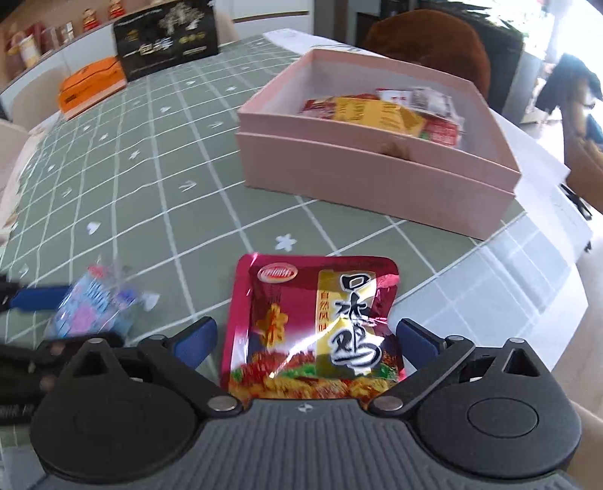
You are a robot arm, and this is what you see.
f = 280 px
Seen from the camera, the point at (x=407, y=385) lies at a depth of 6.3 centimeters.
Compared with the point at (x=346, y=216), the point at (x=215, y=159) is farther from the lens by 4.3 centimeters.
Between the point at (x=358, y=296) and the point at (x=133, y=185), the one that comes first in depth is the point at (x=358, y=296).
